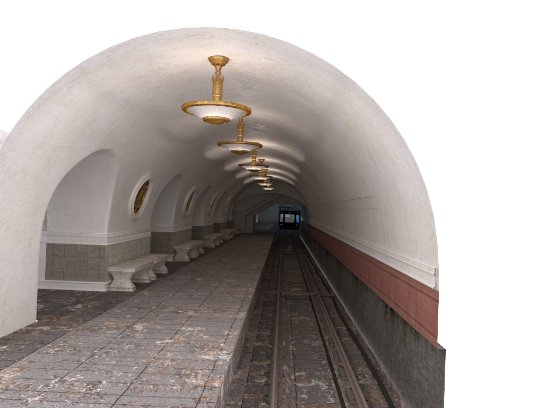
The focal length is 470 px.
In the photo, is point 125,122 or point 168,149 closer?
point 125,122

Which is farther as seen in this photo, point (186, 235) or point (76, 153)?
point (186, 235)

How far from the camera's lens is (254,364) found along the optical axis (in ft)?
28.7

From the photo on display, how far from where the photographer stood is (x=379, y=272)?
8947mm

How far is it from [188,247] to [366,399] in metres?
10.0

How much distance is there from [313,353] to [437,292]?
5.00m

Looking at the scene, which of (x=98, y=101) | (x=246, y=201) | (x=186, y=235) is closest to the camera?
(x=98, y=101)

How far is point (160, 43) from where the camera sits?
6.00 meters

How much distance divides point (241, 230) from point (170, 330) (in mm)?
29176

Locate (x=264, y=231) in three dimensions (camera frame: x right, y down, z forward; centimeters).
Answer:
(-62, 235, 4046)

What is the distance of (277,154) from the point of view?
57.7 feet

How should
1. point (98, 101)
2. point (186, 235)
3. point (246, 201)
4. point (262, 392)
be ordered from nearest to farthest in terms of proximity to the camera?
point (98, 101), point (262, 392), point (186, 235), point (246, 201)

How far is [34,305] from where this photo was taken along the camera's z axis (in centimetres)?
718

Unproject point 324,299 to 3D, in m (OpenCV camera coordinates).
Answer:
(1.71, 3.14, 15.40)

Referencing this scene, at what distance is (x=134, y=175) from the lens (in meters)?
10.7

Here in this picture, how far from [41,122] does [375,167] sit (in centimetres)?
494

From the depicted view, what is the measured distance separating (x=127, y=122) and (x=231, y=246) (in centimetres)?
1498

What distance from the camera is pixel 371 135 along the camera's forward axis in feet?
22.2

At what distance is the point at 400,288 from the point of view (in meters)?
7.32

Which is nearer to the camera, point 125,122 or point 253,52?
point 253,52

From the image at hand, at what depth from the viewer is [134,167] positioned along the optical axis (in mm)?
10371

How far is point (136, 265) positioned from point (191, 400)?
6.46 metres

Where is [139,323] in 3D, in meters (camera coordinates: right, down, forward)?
(-2.08, 1.87, 7.39)
